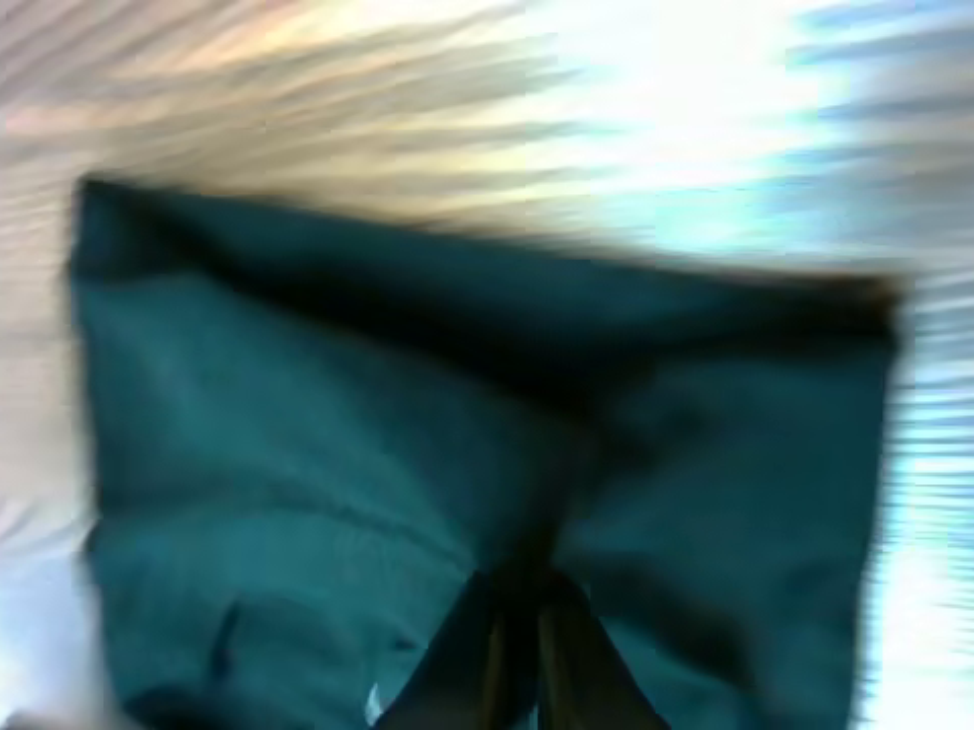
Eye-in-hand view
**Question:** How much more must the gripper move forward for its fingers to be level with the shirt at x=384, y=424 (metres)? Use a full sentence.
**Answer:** Measured along the approach axis, the fingertips are short of the shirt at x=384, y=424 by 0.083 metres.

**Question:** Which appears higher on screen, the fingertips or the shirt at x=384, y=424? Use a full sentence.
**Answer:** The shirt at x=384, y=424 is higher in the shot.

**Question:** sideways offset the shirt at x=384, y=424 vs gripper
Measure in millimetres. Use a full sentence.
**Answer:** Measured left/right from the fingertips, the shirt at x=384, y=424 sits 37 millimetres left.

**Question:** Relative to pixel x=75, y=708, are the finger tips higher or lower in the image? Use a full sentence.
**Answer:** The finger tips are higher in the image.

